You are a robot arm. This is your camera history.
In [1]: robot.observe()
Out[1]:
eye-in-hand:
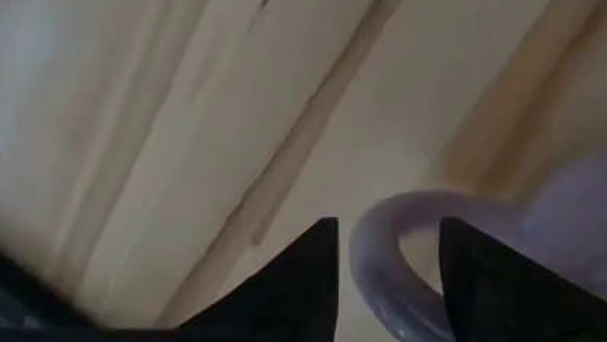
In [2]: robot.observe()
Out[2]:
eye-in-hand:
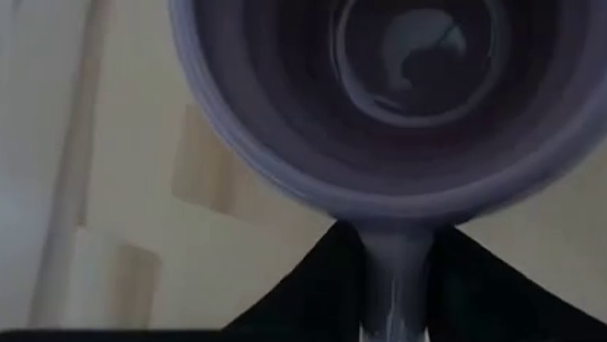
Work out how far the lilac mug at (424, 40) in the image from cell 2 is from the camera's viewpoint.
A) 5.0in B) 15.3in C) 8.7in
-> A
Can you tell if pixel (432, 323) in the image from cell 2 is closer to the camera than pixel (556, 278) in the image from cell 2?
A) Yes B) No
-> A
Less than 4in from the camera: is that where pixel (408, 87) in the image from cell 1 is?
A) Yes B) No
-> B
